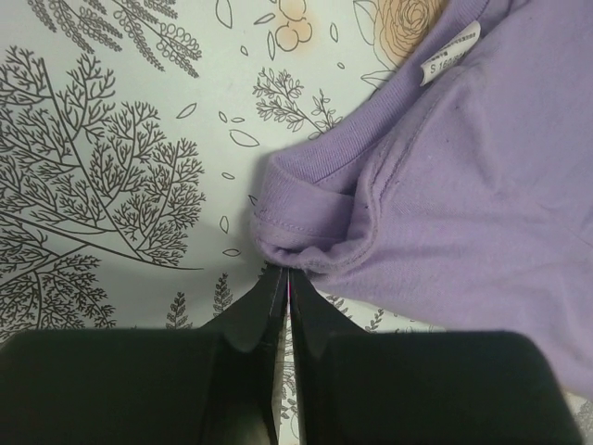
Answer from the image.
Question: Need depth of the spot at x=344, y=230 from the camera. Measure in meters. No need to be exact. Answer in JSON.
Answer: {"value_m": 0.15}

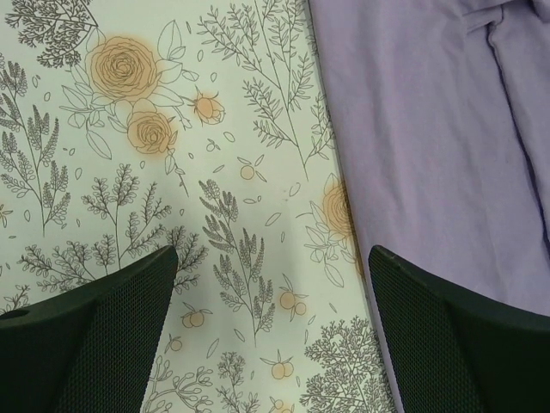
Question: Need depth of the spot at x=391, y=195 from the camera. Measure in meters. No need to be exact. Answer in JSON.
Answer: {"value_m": 0.23}

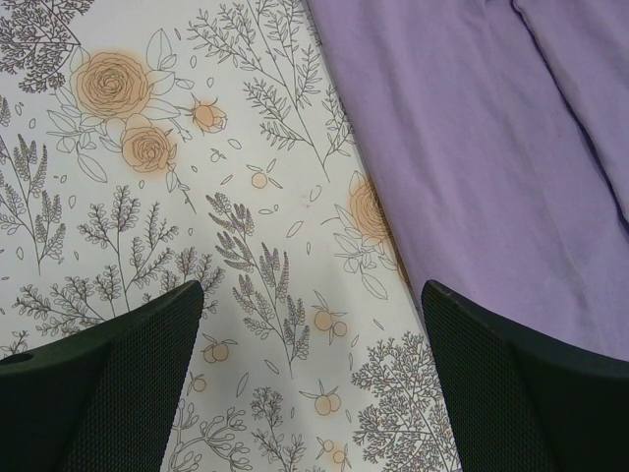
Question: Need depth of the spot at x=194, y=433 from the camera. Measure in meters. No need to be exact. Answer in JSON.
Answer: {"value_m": 0.21}

